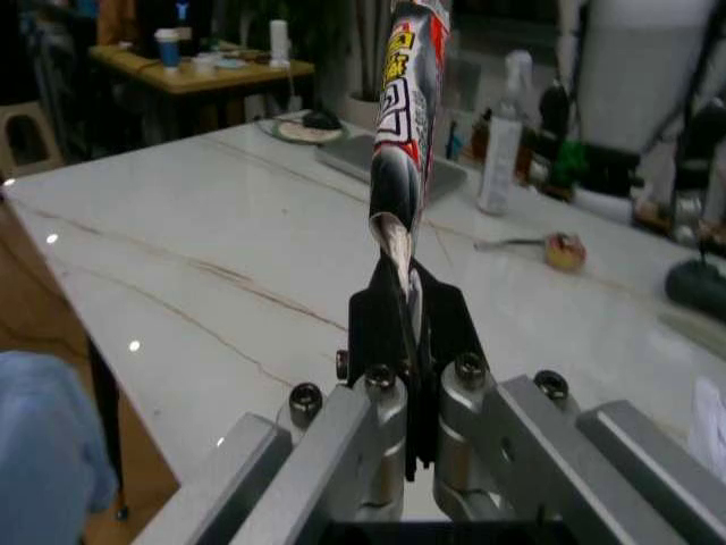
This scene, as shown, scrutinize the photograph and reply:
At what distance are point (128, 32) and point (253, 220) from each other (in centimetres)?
216.0

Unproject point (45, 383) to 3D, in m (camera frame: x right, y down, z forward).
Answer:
(-0.167, 0.042, 0.193)

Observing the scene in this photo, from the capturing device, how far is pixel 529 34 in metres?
2.067

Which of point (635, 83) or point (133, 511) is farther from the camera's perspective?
point (133, 511)

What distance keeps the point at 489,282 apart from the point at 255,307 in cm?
33.8

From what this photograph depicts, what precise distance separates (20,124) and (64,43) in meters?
0.545

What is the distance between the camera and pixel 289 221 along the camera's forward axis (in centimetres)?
64.7

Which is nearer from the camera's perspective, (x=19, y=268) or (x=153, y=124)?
(x=19, y=268)

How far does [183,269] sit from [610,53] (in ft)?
2.809

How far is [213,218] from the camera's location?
0.646 metres

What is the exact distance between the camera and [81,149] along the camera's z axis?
9.431ft

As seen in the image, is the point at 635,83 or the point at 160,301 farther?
the point at 635,83

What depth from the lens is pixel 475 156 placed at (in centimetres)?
226.0

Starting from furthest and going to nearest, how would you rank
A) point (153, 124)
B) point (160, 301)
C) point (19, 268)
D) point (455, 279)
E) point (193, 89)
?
point (153, 124), point (19, 268), point (193, 89), point (455, 279), point (160, 301)

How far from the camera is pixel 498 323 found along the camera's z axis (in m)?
0.483

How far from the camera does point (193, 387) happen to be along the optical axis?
38.1 centimetres

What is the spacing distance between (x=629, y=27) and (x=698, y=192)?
0.294 m

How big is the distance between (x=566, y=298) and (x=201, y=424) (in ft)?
1.623

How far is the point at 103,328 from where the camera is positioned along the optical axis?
0.436 meters

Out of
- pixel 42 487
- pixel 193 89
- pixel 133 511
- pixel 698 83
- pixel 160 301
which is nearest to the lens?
pixel 42 487

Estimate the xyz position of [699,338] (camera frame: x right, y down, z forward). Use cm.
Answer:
(44.9, 6.2, 48.2)

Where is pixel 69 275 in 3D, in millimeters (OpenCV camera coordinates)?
(-404, -1, 505)

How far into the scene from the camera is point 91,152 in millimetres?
2680
